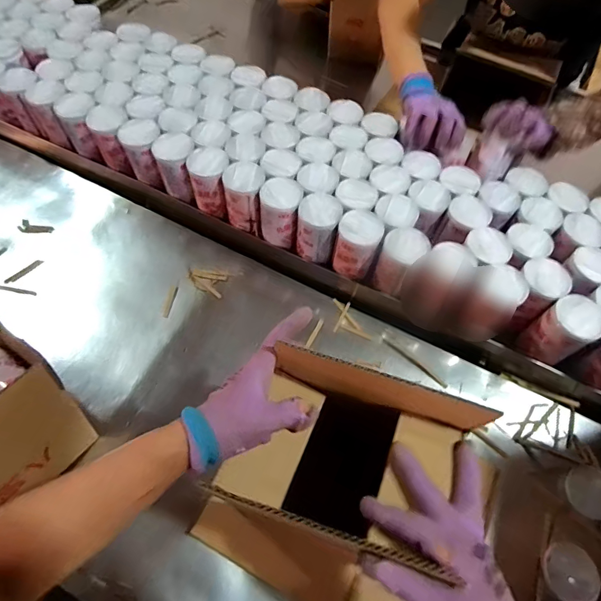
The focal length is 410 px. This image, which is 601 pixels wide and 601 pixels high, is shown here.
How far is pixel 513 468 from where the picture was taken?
56.9cm

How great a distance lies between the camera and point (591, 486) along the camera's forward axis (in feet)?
1.860

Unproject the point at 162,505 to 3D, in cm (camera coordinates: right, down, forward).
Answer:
(-17.0, 25.1, 50.6)

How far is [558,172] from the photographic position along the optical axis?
1.120 metres

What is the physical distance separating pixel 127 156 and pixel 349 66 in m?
0.604

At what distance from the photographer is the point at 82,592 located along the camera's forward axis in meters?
0.454

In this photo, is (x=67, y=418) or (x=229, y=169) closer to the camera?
(x=67, y=418)

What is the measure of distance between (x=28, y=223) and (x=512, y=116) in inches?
32.40

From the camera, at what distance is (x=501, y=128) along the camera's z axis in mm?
658

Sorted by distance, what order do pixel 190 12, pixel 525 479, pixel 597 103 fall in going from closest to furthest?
pixel 525 479, pixel 597 103, pixel 190 12

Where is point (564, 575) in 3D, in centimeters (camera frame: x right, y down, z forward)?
(33.2, 34.7, 52.0)

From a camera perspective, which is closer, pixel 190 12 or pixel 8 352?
pixel 8 352

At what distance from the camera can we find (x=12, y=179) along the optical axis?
0.760 meters

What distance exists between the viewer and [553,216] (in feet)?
2.023

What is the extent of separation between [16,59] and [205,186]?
44.3cm

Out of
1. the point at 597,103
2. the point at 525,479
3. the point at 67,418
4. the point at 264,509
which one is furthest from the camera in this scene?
the point at 597,103

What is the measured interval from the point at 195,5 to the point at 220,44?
158mm

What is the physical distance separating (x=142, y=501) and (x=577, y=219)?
2.217 ft

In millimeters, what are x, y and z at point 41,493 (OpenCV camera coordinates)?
(-200, 149, 318)

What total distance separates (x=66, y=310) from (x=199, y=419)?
46.8 cm

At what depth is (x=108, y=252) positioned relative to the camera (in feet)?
2.364

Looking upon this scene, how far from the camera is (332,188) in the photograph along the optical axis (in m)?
0.616

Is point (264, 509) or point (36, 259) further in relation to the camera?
point (36, 259)
